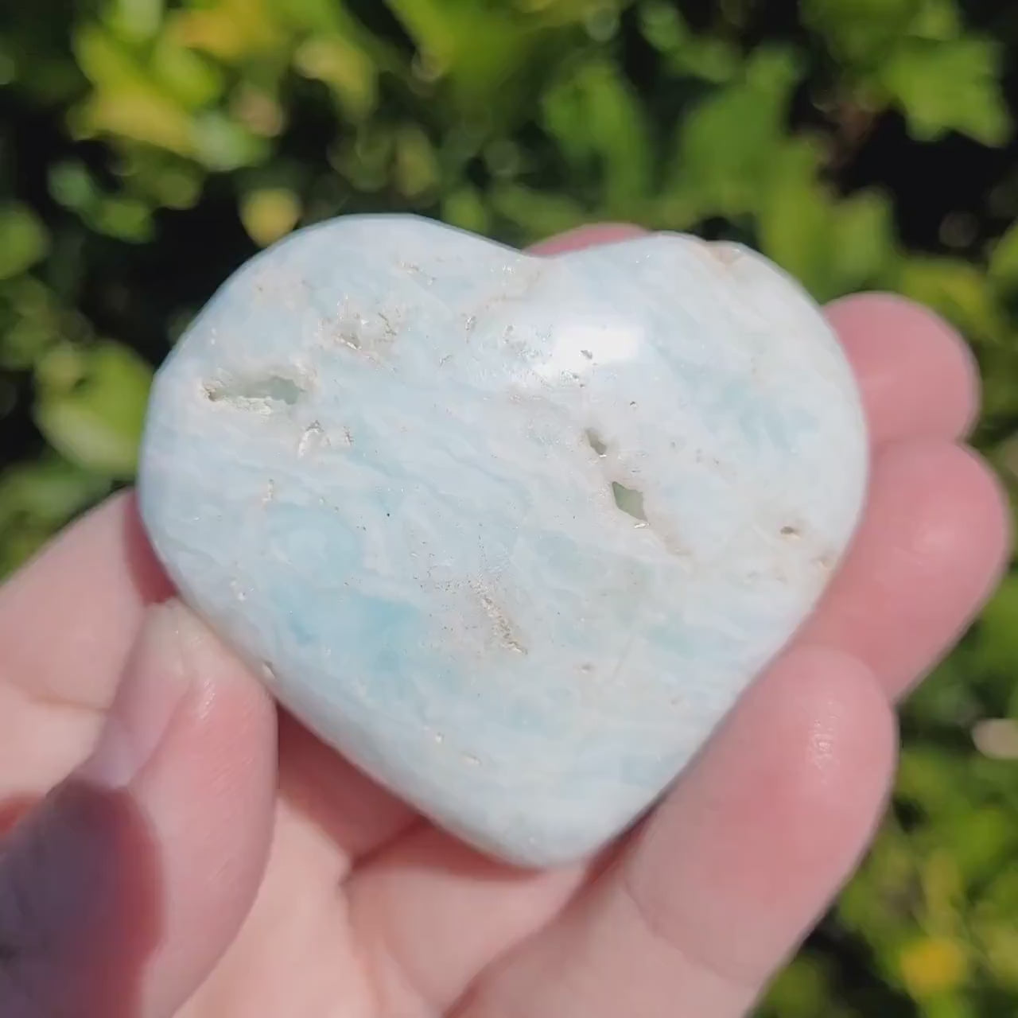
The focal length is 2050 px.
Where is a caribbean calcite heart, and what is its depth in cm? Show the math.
Position in the image: (506, 506)
Edge pixels: (145, 471), (847, 542)
Apparent size = sqrt((847 - 145)^2 + (542 - 471)^2) = 706 px
Physical size: about 5.7 cm
Distance = focal length * physical size / apparent size = 2050 * 5.7 / 706 = 16.6 cm
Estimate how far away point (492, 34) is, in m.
0.177
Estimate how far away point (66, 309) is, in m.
0.204
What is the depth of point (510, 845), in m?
0.169
